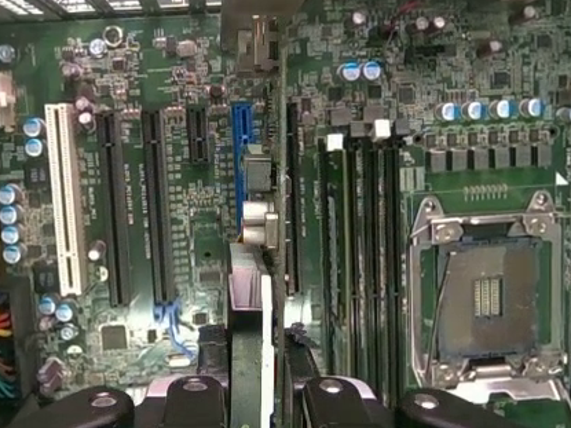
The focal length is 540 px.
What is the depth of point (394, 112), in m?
0.254
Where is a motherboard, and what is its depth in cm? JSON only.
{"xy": [457, 154], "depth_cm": 25.0}
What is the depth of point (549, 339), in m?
0.266
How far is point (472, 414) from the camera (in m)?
0.095
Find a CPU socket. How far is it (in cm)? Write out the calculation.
Pixel: (485, 271)
Opposite edges: (483, 215), (489, 400)
Apparent span = sqrt((489 - 483)^2 + (400 - 215)^2) = 185 px
Actual span ≈ 9.0 cm
Distance = focal length * actual span / apparent span = 540 * 9.0 / 185 = 26.3 cm
